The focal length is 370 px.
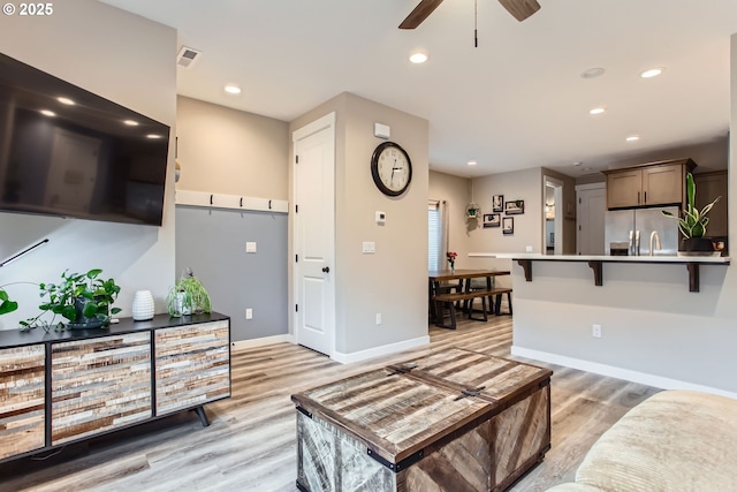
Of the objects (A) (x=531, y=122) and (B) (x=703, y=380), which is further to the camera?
(A) (x=531, y=122)

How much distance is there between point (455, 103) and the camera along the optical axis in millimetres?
3795

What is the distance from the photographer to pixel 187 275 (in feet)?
8.43

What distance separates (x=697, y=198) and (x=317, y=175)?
18.4 ft

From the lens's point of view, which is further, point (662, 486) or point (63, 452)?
point (63, 452)

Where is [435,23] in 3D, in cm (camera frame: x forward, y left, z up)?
(243, -45, 148)

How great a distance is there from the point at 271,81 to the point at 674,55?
3.28 m

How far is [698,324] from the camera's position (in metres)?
2.74

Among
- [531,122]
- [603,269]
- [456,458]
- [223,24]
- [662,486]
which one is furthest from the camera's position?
[531,122]

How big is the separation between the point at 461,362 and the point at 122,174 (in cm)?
222

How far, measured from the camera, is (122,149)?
209 centimetres

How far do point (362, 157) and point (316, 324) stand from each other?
1.79m

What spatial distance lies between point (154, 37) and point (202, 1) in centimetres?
47

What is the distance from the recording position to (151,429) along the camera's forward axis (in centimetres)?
222

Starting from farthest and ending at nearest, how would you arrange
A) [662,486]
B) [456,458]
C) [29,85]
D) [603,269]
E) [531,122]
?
[531,122] → [603,269] → [29,85] → [456,458] → [662,486]

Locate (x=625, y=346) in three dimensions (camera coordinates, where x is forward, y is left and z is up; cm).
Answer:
(310, -218, -85)

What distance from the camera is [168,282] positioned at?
96.9 inches

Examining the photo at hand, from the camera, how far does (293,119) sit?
4.22 metres

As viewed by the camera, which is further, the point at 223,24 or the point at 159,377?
the point at 223,24

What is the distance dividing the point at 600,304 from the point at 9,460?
4.02 m

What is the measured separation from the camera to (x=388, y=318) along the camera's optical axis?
12.6 feet

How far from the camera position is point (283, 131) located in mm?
4281

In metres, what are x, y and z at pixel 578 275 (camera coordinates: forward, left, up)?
(3.38, -1.94, -0.28)
